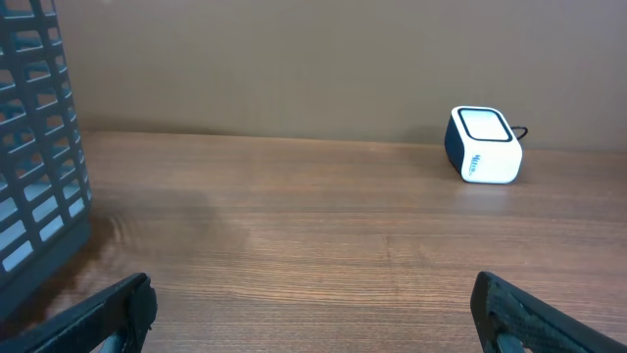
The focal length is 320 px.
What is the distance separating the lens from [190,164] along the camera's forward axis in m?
0.522

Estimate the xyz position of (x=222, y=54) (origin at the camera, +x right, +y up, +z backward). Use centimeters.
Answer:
(-16.4, 22.0, -56.7)

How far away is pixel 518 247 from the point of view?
1.225ft

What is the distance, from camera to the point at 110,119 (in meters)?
0.633

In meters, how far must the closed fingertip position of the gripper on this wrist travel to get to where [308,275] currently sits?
0.242

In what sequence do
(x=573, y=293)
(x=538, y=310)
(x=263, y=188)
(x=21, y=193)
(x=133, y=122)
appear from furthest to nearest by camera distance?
1. (x=133, y=122)
2. (x=263, y=188)
3. (x=573, y=293)
4. (x=21, y=193)
5. (x=538, y=310)

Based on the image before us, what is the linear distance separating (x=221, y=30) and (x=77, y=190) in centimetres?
35.6

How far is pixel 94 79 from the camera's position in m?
0.595

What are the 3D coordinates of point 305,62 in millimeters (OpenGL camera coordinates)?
(-16, 206, -570)

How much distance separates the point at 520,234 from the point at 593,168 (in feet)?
1.006

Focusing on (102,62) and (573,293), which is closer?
(573,293)

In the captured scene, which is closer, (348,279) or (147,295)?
(147,295)

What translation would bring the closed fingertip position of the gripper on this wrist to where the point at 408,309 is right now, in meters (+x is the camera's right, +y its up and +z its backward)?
(0.088, -0.089, -0.200)

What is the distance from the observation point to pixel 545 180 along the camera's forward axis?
513 millimetres

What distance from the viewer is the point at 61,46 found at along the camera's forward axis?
0.286m

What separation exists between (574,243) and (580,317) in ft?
0.402

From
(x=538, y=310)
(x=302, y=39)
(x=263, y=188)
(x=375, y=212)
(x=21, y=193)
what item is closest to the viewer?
(x=538, y=310)

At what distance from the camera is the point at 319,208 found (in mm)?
428

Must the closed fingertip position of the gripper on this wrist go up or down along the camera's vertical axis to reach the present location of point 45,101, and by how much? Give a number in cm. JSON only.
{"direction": "up", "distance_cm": 10.4}

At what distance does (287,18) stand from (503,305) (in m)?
0.554

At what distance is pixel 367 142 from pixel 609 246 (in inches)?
14.97

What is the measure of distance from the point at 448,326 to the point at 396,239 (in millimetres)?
116

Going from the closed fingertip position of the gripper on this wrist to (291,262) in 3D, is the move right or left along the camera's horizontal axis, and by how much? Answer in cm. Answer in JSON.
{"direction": "left", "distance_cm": 2.4}

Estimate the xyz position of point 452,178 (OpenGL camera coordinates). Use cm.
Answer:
(22.1, -0.2, -50.9)

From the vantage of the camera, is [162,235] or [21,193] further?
[162,235]

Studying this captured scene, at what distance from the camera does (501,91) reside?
58.4 cm

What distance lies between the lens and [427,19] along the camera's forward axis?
528 mm
